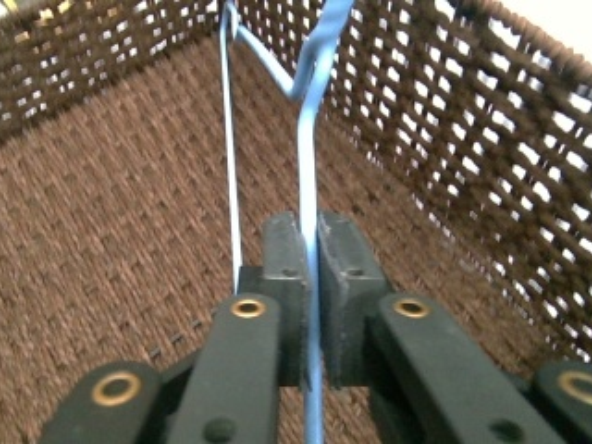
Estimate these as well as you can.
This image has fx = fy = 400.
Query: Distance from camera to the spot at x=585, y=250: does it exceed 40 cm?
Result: Nope
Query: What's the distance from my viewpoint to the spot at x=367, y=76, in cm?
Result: 22.3 cm
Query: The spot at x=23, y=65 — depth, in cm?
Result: 23.2 cm
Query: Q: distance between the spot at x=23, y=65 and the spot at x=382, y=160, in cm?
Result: 22.7 cm
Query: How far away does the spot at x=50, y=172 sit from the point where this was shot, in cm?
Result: 24.3 cm
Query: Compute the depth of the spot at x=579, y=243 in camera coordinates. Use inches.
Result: 6.9 in
